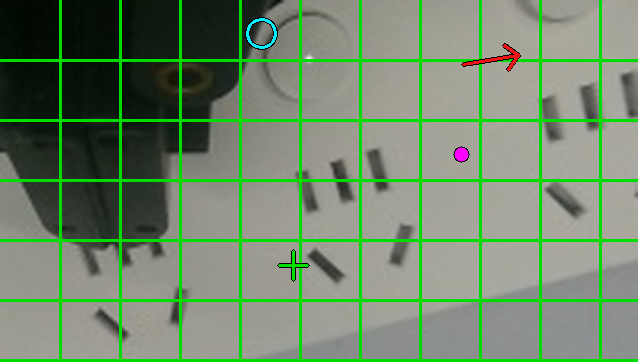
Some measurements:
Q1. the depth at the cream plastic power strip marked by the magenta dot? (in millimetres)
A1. Approximately 131 millimeters.

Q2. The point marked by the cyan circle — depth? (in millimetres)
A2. Approximately 125 millimeters.

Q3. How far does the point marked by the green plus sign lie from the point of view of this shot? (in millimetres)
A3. Approximately 133 millimeters.

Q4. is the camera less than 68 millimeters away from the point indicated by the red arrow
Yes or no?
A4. No.

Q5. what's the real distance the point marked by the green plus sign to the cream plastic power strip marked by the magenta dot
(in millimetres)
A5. Approximately 36 millimeters.

